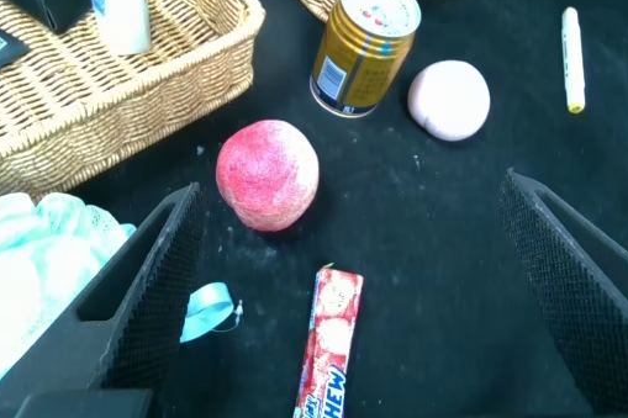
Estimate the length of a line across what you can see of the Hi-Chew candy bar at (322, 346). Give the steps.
Real span: about 2.7 cm
Edge pixels: (307, 344), (350, 350)
Apparent span = sqrt((350 - 307)^2 + (350 - 344)^2) = 43 px
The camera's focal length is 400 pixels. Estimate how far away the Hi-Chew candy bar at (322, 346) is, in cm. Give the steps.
Depth = focal length * real span / apparent span = 400 * 2.7 / 43 = 25.1 cm
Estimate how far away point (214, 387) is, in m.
0.24
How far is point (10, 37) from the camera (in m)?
0.28
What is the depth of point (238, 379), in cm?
24.5
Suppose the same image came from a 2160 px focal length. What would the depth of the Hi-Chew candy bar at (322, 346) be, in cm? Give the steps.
Depth = focal length * real span / apparent span = 2160 * 2.7 / 43 = 135.6 cm
